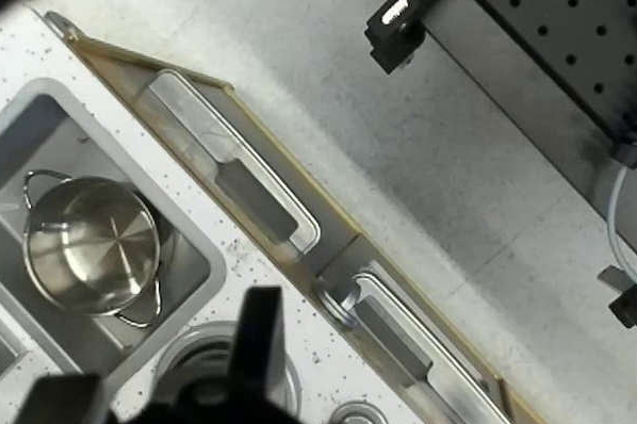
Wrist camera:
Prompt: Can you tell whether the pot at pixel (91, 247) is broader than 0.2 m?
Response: No

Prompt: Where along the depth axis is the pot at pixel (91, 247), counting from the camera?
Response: Approximately 74.2 cm

